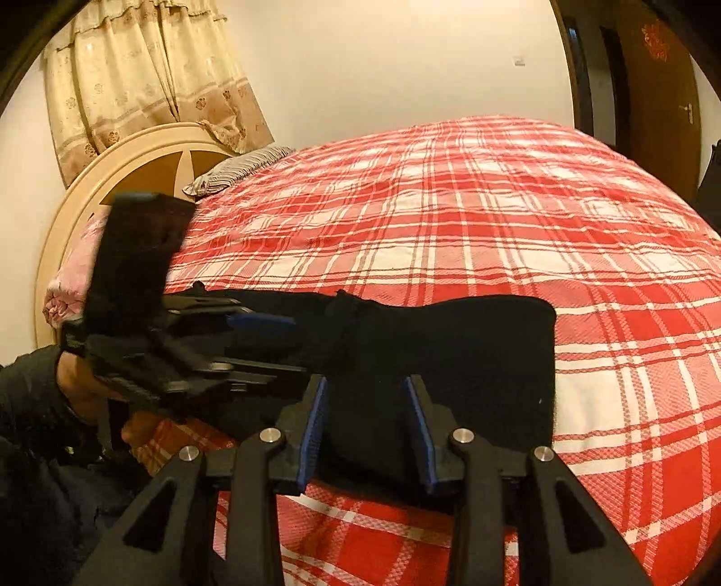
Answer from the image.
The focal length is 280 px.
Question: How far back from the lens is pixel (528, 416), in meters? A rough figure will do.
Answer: ~0.11 m

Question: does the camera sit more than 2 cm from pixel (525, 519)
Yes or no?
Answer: Yes

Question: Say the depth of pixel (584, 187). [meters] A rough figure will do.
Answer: ~0.34 m

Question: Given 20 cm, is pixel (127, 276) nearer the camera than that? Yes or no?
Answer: Yes

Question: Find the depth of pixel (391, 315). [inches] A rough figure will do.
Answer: ~8 in

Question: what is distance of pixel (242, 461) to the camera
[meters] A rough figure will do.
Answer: ~0.06 m

